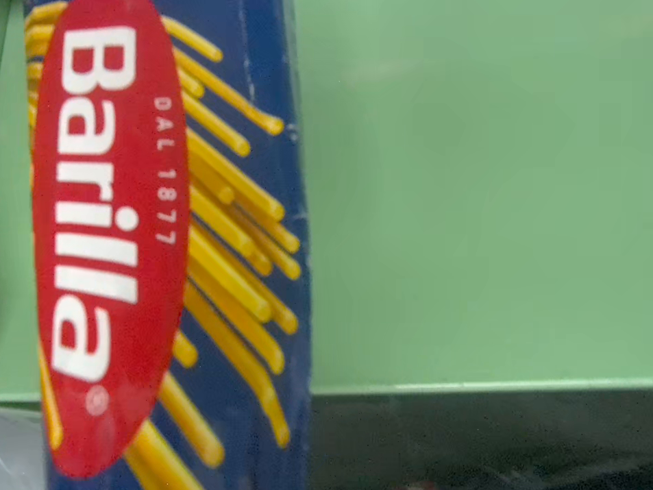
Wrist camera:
The point at (548, 74) has a depth from the camera of 6.1 inches.
Of the point at (203, 32) and the point at (493, 317), the shallower in depth is the point at (203, 32).
Comparing how far the point at (125, 124) and the point at (499, 66) are from the camera, the farther is the point at (499, 66).
The point at (558, 329) has a depth from the camera of 5.2 inches.
